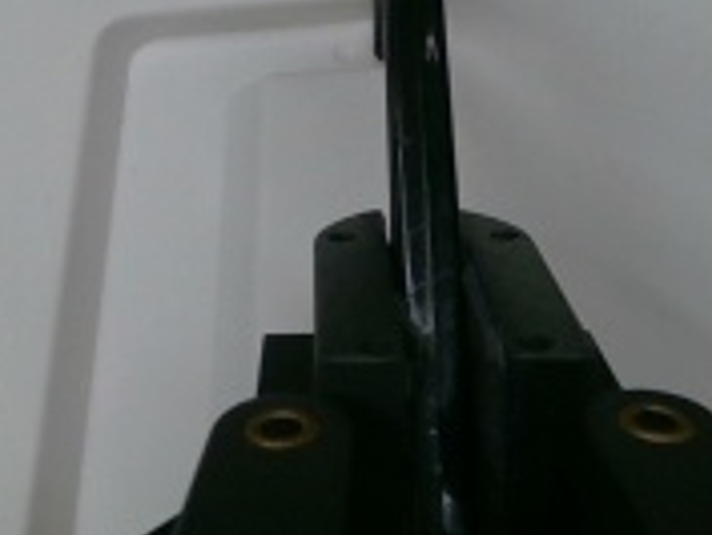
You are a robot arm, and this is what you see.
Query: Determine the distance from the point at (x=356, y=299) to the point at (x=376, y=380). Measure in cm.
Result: 1.3
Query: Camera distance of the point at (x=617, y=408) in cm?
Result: 7.3
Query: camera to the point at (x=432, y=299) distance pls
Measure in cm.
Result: 9.1
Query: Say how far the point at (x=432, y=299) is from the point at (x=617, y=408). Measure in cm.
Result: 2.4
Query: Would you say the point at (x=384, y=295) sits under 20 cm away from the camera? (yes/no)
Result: yes
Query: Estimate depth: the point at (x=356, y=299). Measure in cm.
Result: 8.9
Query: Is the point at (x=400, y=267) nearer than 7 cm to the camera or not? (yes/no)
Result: no
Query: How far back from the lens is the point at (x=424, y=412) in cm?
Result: 8.8
